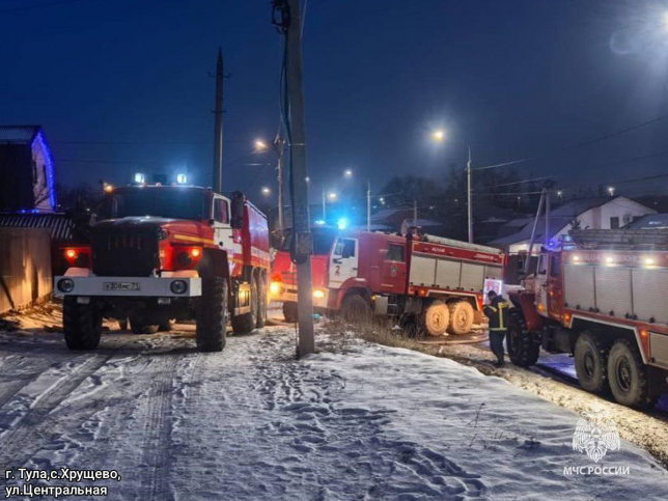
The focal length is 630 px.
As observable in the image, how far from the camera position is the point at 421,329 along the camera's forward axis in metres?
19.7

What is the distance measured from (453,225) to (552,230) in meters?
12.5

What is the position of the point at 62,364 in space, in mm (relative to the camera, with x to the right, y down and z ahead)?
(-3951, 1662, 9147)

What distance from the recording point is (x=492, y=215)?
73.8m

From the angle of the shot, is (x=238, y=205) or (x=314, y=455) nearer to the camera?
(x=314, y=455)

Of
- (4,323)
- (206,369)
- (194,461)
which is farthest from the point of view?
(4,323)

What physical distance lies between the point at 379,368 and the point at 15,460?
4909mm

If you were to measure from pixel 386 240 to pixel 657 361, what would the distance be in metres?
10.2

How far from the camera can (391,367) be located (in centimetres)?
887

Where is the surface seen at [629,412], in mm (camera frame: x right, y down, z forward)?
(4559, 2500, 9688)

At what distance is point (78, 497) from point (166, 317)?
6315 millimetres

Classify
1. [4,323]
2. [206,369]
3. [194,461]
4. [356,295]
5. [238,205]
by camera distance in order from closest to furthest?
[194,461], [206,369], [238,205], [4,323], [356,295]

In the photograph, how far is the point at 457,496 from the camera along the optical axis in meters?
4.36

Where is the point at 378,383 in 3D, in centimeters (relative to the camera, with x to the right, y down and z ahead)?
(55, 166, 783)

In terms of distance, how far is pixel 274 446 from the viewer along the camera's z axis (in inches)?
215

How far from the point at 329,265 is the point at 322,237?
3.17ft

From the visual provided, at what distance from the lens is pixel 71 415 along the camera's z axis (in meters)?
6.46

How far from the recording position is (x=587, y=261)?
11.8 m

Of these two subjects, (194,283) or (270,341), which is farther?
(270,341)

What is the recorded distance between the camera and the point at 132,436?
575cm

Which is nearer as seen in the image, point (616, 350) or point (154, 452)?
point (154, 452)

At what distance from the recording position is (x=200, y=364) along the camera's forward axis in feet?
30.8

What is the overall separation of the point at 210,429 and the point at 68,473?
1.43 meters
